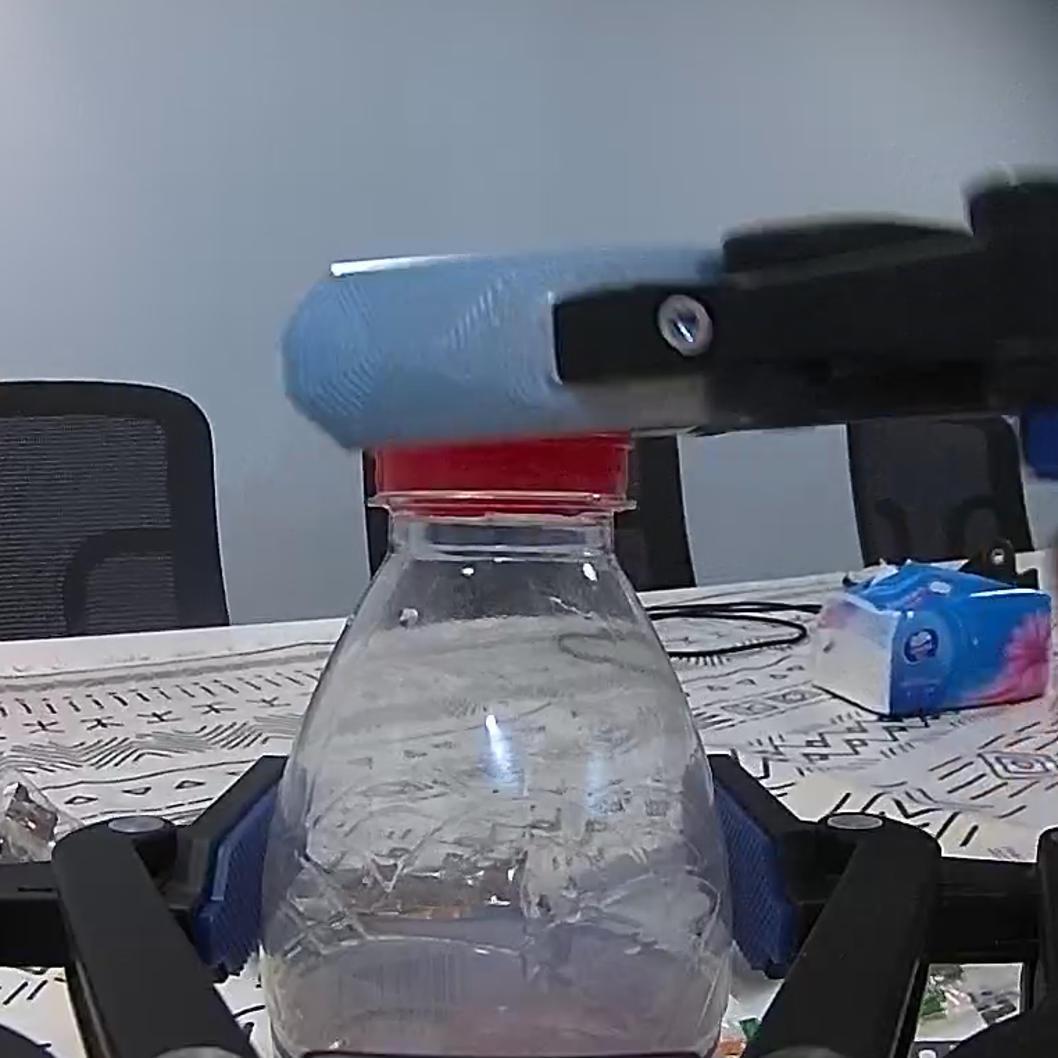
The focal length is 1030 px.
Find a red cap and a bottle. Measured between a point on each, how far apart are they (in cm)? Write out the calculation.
Red cap: pixel (576, 474), depth ≈ 11.3 cm
Bottle: pixel (492, 862), depth ≈ 10.1 cm
Difference in the image plane ≈ 4.1 cm
Depth difference = 11.3 - 10.1 = 1.2 cm
Total distance = √(difference in the image plane² + depth difference²) = √(4.1² + 1.2²) = 4.3 cm
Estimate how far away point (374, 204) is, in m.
1.743
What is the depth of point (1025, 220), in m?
0.080
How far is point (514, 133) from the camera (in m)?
1.858
